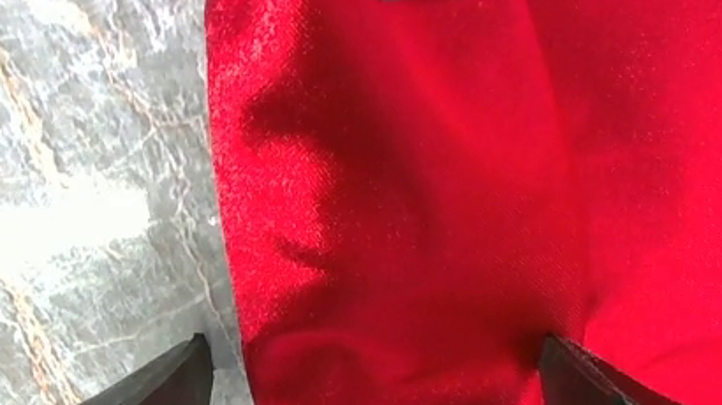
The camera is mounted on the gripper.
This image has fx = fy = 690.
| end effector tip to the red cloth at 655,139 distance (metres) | 0.075 |
